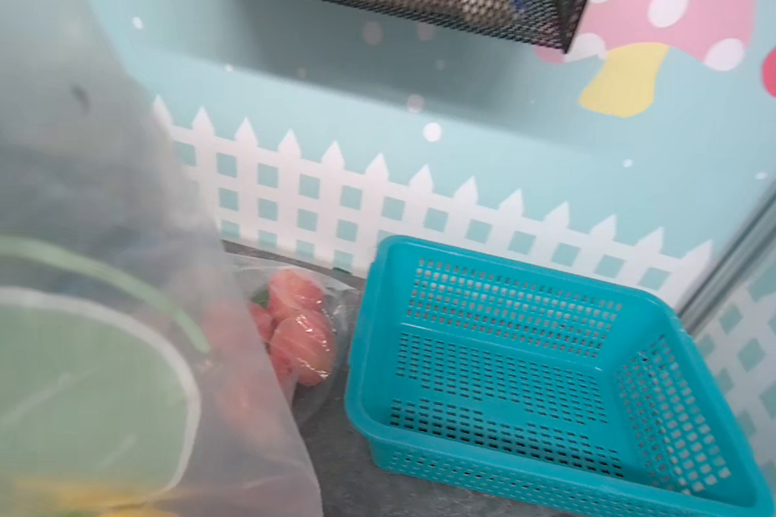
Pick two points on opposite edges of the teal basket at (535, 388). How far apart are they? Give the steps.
True span ≈ 36.4 cm
Edge pixels: (353, 343), (742, 432)
Apparent span = sqrt((742 - 353)^2 + (432 - 343)^2) = 399 px
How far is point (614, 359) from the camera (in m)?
0.56
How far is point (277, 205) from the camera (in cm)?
63.4
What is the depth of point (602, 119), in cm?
49.4
